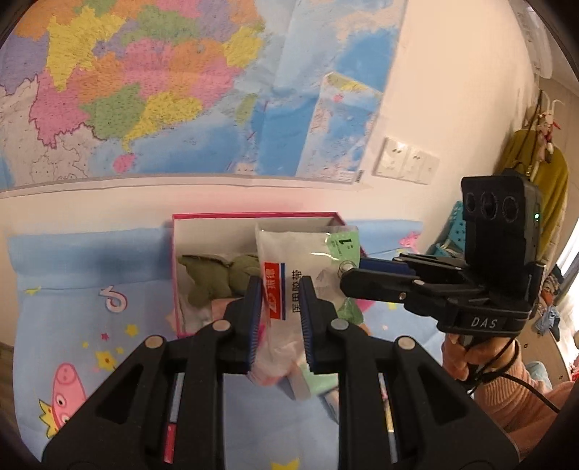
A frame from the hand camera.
- how far past the surface at [156, 143] is the surface at [264, 174], depth-wise
[A] 252 mm
[B] 157 mm
[C] 97 mm
- C
- Of the surface at [168, 283] and the surface at [335, 166], which sits deeper in the scene?
[A] the surface at [335, 166]
[B] the surface at [168, 283]
- A
- How far back from the lens is the surface at [180, 149]?
[A] 274 mm
[B] 821 mm
[C] 395 mm
[D] 570 mm
- A
- i need the depth for the surface at [392, 86]
[A] 145 mm
[B] 316 mm
- B
- what depth is the surface at [126, 306] at
[A] 372 mm
[B] 131 mm
[C] 186 mm
[D] 263 mm
- D
